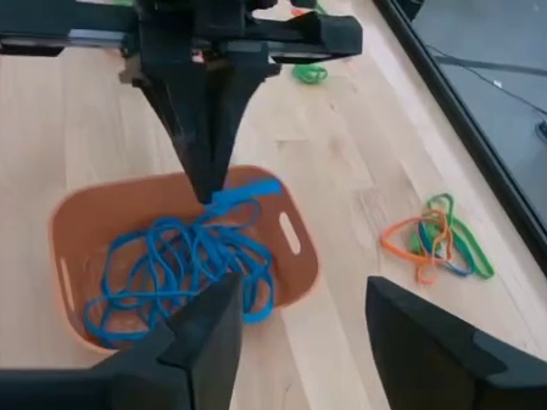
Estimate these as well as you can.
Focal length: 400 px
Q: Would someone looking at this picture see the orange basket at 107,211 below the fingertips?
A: no
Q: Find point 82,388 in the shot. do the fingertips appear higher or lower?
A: higher
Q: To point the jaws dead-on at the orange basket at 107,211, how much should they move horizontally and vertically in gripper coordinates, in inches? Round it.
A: left: 5 inches, down: 1 inch
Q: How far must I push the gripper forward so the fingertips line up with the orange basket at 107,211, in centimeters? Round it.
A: approx. 15 centimeters
